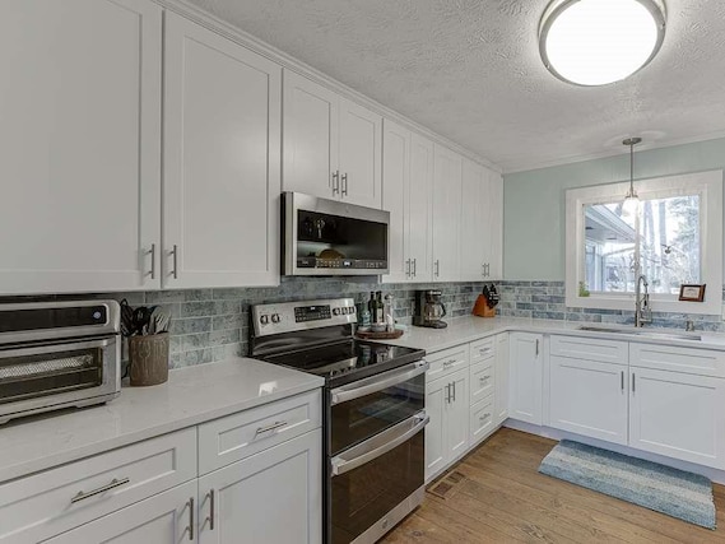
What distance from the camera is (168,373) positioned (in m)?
1.69

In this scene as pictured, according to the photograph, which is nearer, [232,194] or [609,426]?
[232,194]

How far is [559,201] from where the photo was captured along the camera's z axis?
361cm

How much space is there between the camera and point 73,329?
125 centimetres

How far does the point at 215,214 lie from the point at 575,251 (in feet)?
10.3

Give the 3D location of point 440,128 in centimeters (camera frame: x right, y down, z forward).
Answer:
(56, -103, 281)

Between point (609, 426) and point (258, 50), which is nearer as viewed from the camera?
point (258, 50)

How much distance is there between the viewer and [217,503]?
1319mm

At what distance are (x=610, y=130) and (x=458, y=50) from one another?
1.67m

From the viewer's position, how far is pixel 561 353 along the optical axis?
3077 mm

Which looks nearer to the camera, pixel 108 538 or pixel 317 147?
pixel 108 538

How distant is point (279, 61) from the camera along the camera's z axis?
186 cm

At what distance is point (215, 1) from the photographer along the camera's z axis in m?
1.53

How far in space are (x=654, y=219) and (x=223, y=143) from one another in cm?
333

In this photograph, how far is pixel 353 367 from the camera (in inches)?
72.5

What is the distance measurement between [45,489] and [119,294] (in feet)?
2.73

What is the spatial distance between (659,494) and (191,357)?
2827mm

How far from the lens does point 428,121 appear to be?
2.69 metres

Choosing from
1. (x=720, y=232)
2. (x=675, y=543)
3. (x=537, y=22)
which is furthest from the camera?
(x=720, y=232)

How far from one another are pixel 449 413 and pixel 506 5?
7.12ft

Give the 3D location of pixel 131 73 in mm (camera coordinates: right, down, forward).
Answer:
(-803, -693, 1386)

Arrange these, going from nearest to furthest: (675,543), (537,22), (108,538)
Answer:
(108,538) → (537,22) → (675,543)

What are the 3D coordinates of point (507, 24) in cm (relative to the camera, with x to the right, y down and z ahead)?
(60, -102, 162)
